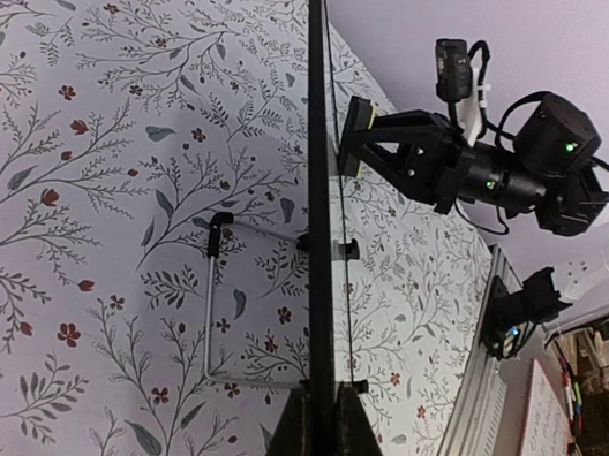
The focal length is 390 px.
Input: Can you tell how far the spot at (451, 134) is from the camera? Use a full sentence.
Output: Relative to the camera, the spot at (451, 134) sits at a depth of 31.7cm.
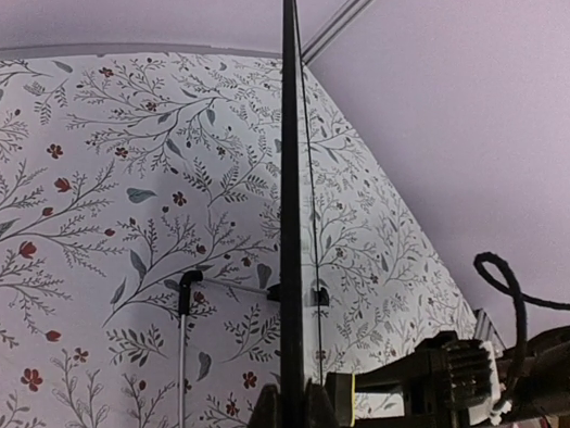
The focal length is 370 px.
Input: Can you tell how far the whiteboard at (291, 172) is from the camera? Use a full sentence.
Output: Relative to the camera, the whiteboard at (291, 172) sits at a depth of 12.6cm.
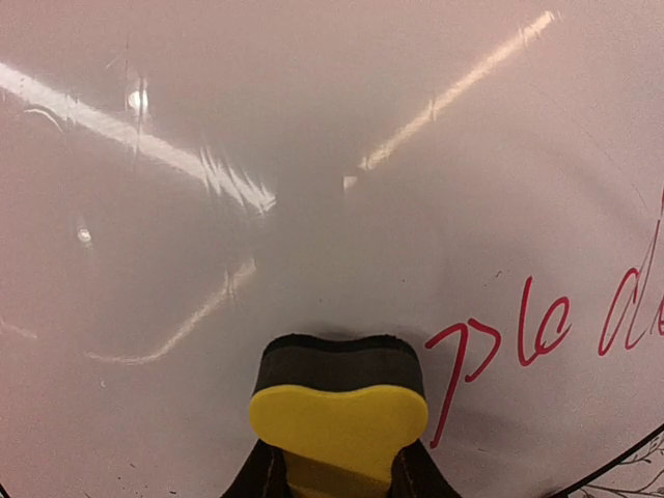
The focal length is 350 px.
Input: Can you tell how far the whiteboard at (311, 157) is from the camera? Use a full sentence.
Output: Relative to the camera, the whiteboard at (311, 157) sits at a depth of 9.3cm.
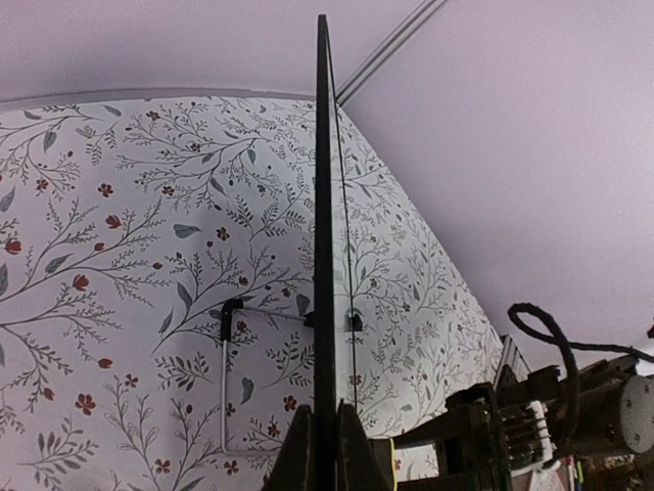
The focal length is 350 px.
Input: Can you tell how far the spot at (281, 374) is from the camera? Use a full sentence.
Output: Relative to the camera, the spot at (281, 374) sits at a depth of 34.1cm.
